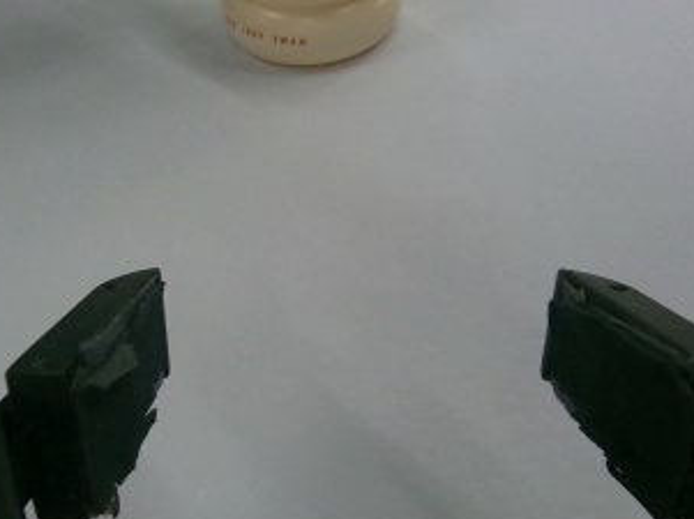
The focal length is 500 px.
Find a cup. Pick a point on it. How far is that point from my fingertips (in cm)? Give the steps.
Where the fingertips would meet: at (347, 305), depth ~ 11.2 cm
Cup: at (310, 28), depth ~ 25.0 cm
Ahead = object depth - fingertip depth = 25.0 - 11.2 = 13.8 cm
Right of the fingertips ~ -0.8 cm
Down from the fingertips ~ -13.0 cm
Straight-line distance = sqrt(ahead**2 + right**2 + down**2) = sqrt(13.8**2 + (-0.8)**2 + (-13.0)**2) = 19.0 cm
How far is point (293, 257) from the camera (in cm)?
20.1
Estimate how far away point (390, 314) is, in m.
0.18
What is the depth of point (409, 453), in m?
0.15
